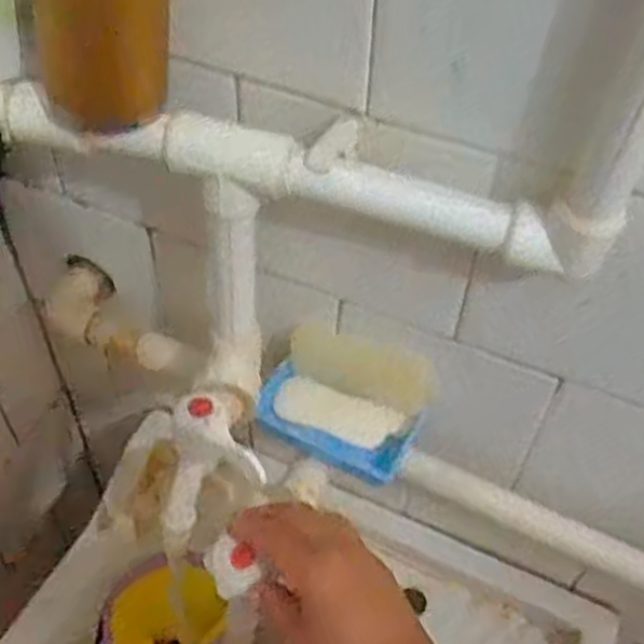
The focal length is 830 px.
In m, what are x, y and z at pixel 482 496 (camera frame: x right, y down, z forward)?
(0.118, 0.128, 0.609)

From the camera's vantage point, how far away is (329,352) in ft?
1.934

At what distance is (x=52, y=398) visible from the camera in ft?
2.659

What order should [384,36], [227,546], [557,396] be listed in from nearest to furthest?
[384,36] < [227,546] < [557,396]

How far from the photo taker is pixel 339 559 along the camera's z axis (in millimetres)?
430

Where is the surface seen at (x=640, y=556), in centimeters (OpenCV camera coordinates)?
(21.5, 15.8, 56.2)

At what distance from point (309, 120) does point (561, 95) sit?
0.143 meters

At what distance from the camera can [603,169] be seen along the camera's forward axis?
0.372 metres

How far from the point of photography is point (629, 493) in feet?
1.848

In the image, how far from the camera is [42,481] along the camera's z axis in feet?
2.821

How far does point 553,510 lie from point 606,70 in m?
0.345

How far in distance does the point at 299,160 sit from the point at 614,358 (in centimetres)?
22.5

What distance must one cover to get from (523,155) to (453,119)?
3.9cm

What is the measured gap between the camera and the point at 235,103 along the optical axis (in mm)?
471

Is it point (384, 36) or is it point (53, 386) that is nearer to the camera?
point (384, 36)

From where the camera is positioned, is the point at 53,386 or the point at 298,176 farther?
the point at 53,386

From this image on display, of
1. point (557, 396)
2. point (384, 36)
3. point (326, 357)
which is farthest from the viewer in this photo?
point (326, 357)

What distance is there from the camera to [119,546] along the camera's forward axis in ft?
2.490

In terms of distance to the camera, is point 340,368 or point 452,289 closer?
point 452,289

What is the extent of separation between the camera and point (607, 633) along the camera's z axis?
670mm

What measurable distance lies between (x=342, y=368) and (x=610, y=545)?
0.220 m

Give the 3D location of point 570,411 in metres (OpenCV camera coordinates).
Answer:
(0.161, 0.058, 0.539)
